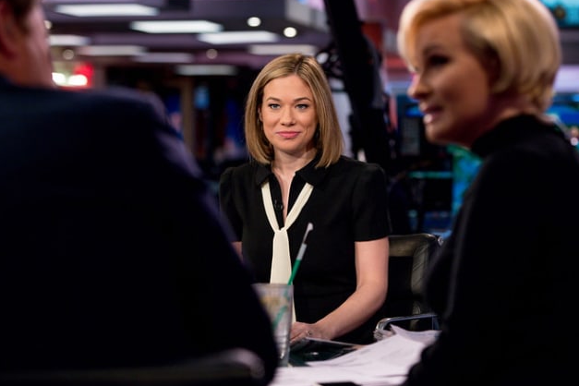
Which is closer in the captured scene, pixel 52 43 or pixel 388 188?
pixel 388 188

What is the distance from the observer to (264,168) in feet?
9.74

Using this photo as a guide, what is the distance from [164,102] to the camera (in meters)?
18.5

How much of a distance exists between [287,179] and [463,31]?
5.11ft

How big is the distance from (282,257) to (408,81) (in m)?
10.7

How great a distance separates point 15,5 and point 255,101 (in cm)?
174

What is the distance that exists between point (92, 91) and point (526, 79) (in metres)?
0.61

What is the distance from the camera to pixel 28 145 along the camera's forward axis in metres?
1.16

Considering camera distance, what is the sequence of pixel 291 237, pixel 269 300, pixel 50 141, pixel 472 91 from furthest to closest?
pixel 291 237
pixel 269 300
pixel 472 91
pixel 50 141

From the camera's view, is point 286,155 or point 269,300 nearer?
point 269,300

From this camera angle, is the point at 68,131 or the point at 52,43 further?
the point at 52,43

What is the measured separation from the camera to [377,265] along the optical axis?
110 inches

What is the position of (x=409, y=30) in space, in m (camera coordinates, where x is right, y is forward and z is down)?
(0.18, 1.52, -0.25)

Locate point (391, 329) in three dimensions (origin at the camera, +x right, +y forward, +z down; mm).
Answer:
(273, 2659, 366)

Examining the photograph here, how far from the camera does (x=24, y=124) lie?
1.17 m

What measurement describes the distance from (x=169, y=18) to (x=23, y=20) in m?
10.7

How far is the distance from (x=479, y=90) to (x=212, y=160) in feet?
54.9

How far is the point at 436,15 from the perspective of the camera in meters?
1.45

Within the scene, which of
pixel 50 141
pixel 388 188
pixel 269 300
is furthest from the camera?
pixel 388 188

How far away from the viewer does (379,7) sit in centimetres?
1428

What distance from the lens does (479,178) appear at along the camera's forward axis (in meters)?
1.35

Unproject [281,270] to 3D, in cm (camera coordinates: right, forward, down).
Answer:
(-2, 271, 21)

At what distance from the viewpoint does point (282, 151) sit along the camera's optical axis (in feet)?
9.58
